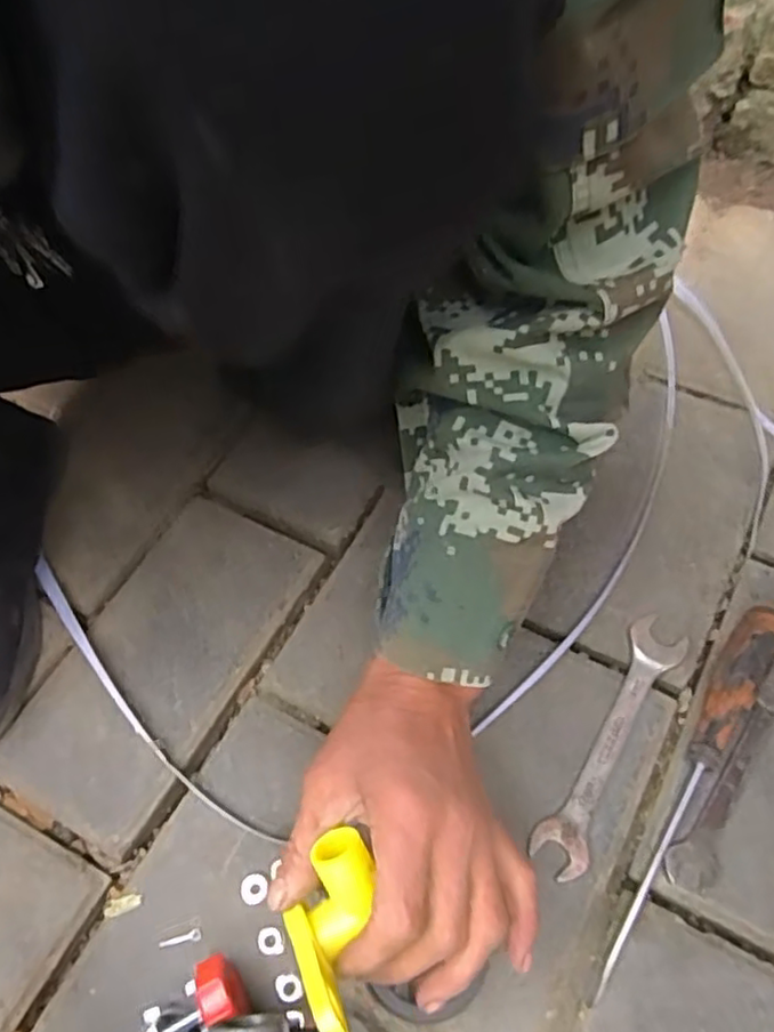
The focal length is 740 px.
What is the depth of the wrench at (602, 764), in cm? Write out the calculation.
Opposite edges: (677, 638), (559, 882)
Actual span across the view: about 16.4 cm
Span in pixels = sqrt((677 - 559)^2 + (882 - 638)^2) = 271 px
Distance = focal length * actual span / span in pixels = 740 * 16.4 / 271 = 44.8 cm
